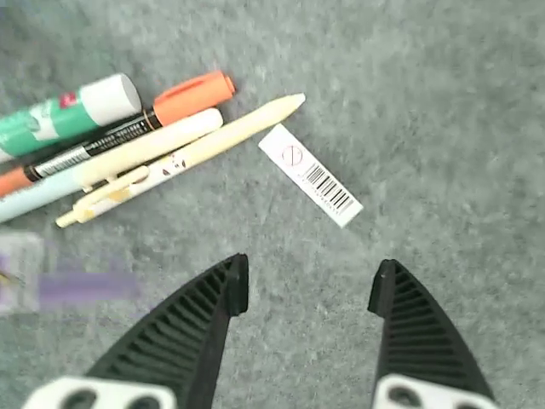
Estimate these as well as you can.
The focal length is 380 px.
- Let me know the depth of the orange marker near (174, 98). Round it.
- It's 7 in away.
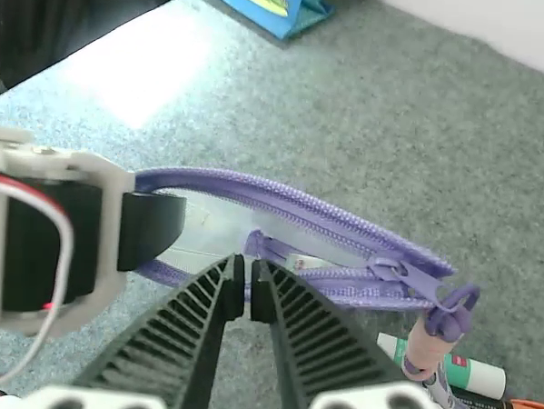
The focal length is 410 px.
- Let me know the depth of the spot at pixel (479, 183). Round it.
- It's 14 in away.
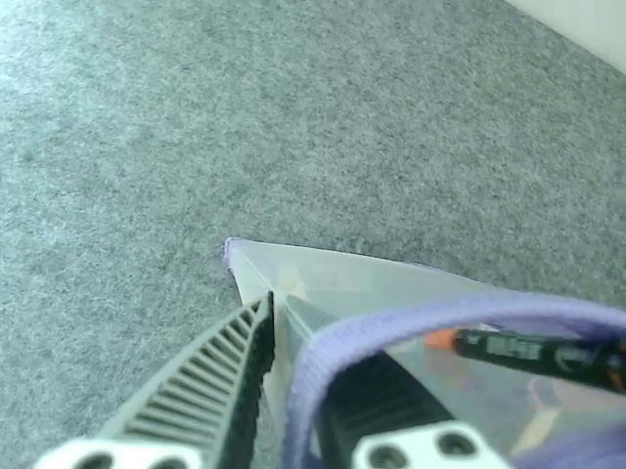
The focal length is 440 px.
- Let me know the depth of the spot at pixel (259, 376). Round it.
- It's 4 in away.
